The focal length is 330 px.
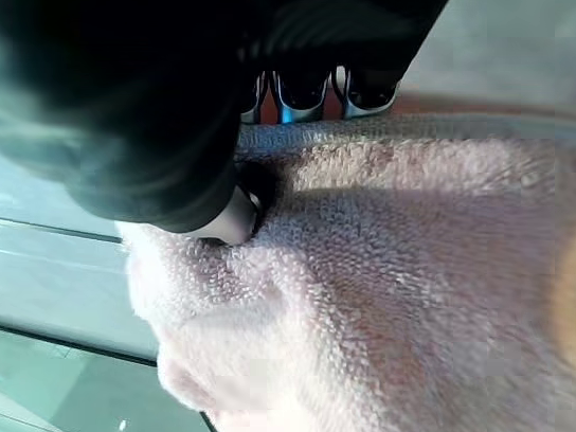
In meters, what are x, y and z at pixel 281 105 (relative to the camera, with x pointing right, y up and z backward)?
(-0.002, 0.034, -0.105)

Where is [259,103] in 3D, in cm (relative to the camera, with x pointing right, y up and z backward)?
(-0.9, 3.6, -10.9)

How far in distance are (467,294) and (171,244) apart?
0.091 metres

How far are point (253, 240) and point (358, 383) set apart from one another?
0.048 meters

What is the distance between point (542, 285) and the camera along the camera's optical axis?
0.108 metres

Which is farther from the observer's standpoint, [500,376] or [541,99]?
[541,99]

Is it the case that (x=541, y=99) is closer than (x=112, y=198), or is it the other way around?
(x=112, y=198)

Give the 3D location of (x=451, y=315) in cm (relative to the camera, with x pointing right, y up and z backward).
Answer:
(4.8, -3.0, -10.1)

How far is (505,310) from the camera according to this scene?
0.105 m

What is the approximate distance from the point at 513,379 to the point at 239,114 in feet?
0.360

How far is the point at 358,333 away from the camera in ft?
0.286

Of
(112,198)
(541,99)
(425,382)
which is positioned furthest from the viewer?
(541,99)

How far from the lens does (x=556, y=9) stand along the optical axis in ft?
0.464

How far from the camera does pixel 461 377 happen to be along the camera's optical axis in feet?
0.328

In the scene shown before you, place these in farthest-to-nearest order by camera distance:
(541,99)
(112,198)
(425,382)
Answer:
(541,99) > (425,382) > (112,198)

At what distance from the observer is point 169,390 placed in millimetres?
132

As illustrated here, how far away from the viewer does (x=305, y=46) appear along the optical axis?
0.076m

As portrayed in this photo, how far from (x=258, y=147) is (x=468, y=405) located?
0.325 ft

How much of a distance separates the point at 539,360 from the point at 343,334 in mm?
66

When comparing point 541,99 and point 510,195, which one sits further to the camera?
point 541,99

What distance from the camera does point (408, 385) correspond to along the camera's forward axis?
93 millimetres

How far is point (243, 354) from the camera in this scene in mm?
105

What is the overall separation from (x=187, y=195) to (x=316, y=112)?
0.181 ft
